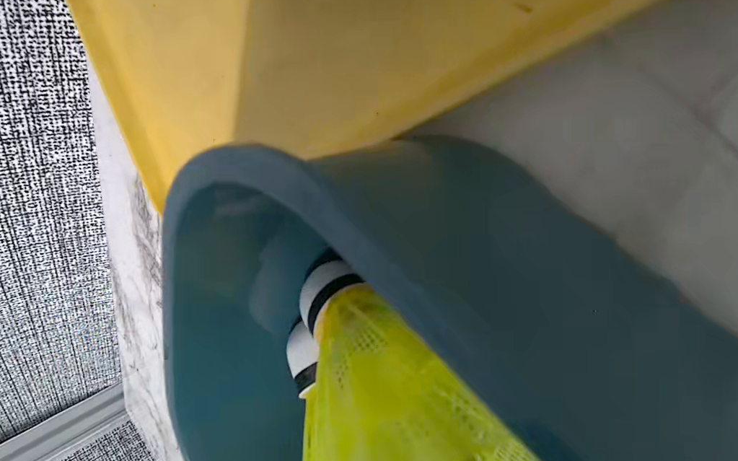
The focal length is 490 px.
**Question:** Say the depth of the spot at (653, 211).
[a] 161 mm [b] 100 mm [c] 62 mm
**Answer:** b

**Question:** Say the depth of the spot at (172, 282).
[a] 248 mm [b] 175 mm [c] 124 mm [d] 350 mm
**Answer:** c

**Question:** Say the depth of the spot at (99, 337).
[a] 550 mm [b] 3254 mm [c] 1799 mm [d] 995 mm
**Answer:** a

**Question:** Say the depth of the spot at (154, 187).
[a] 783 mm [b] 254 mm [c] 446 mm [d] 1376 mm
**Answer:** b

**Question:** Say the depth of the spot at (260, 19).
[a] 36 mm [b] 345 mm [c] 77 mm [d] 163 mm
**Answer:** d

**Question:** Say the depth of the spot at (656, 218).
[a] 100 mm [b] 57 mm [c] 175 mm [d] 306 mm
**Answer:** a

